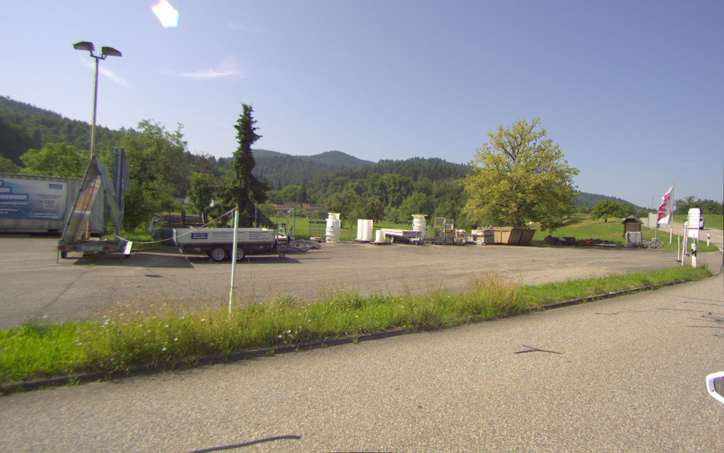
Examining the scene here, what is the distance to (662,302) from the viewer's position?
27.3 ft

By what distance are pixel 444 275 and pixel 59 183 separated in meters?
18.6

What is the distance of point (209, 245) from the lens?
12.1 metres

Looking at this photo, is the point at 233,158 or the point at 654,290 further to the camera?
the point at 233,158

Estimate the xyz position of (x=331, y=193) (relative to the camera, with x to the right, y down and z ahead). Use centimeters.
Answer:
(-672, -696, 7481)

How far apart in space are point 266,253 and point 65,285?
7483 millimetres

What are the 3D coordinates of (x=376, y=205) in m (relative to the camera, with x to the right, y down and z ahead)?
(1.73, -3.56, 57.39)

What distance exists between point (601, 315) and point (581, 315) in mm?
449

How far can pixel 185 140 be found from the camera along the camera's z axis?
36.8m

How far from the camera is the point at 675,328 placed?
6051 millimetres

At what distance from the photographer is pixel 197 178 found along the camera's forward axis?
1283 inches

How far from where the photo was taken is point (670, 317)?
6.88 meters

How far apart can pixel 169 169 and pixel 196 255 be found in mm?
22944

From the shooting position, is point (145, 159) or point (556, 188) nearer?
point (556, 188)

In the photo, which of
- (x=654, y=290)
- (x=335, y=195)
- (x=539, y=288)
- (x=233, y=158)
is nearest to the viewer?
(x=539, y=288)

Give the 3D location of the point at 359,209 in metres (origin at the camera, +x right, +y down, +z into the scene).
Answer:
(-0.77, -3.07, 60.01)

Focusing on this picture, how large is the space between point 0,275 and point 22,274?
366mm

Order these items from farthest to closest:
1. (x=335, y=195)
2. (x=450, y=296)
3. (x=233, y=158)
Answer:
(x=335, y=195)
(x=233, y=158)
(x=450, y=296)

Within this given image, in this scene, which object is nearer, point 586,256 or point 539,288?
point 539,288

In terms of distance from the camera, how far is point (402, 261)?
46.0 feet

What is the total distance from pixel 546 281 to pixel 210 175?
28.8 meters

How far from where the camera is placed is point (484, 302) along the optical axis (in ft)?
22.6

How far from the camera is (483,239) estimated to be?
2980cm
